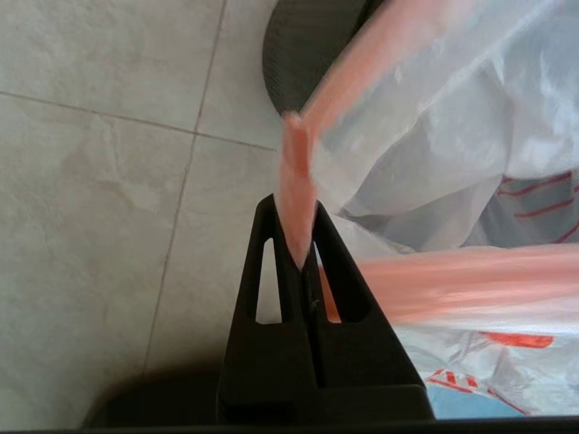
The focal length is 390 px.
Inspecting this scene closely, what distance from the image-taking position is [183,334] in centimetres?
57.9

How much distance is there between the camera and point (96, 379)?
56.7 centimetres

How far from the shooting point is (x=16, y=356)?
0.507 metres

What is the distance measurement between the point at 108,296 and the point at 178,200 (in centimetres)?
16.8

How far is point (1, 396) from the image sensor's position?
530 mm

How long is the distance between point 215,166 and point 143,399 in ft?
1.158

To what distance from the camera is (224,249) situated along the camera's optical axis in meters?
0.530

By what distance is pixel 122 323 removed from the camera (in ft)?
1.759

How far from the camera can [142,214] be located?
0.471m

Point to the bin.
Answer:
(304,54)

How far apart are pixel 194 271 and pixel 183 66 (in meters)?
0.266

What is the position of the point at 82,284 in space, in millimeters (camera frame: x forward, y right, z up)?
(490, -271, -88)

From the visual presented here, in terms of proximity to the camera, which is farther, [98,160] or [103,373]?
[103,373]

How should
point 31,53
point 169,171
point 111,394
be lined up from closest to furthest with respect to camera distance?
1. point 31,53
2. point 169,171
3. point 111,394

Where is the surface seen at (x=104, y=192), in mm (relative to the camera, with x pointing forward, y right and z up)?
(444, -218, 29)

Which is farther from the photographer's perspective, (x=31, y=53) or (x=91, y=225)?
(x=91, y=225)

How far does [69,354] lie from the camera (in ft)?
1.744

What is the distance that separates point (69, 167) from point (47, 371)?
31.8 cm
